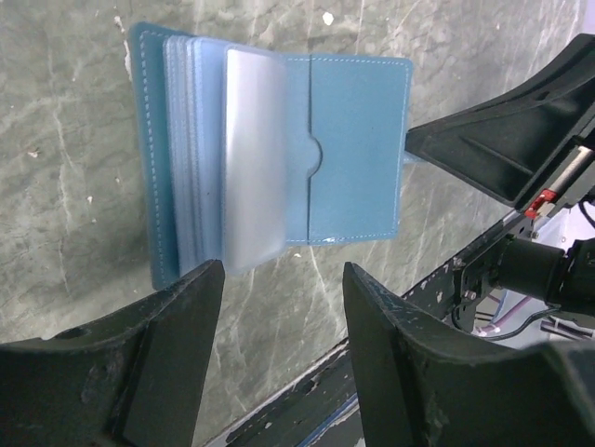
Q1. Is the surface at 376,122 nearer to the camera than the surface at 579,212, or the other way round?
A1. the surface at 376,122

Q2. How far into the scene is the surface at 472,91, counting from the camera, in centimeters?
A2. 33.2 centimetres

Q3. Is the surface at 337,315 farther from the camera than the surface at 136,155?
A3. yes

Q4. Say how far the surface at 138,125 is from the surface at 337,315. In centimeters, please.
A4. 19.1 centimetres

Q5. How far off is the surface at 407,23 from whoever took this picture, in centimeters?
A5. 25.4 centimetres

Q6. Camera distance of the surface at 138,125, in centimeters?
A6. 15.6 centimetres

